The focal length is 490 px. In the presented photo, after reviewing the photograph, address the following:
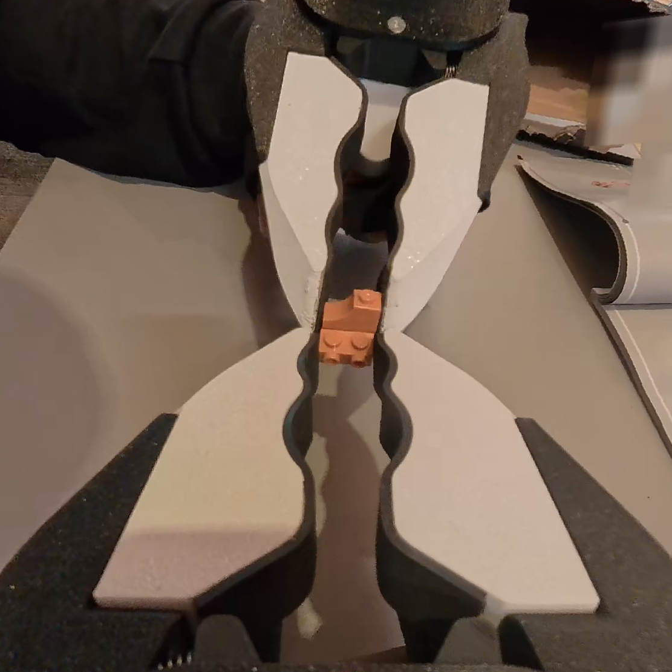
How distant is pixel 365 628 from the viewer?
0.507 feet

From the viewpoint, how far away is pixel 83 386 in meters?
0.212

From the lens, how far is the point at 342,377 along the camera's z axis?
22.3 centimetres

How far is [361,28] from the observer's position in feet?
0.544

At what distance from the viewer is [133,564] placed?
0.066 metres

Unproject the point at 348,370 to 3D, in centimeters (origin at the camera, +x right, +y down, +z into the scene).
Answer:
(0.6, 1.8, 22.6)

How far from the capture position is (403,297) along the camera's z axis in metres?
0.147

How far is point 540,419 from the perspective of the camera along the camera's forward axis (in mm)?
213

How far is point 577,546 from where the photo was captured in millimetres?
68

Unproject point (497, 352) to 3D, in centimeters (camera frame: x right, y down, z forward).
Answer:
(8.0, 1.0, 23.8)

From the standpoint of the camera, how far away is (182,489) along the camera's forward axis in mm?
77

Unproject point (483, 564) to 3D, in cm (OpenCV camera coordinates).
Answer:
(2.1, 3.2, 6.5)

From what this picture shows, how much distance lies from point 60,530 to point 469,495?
0.062 meters
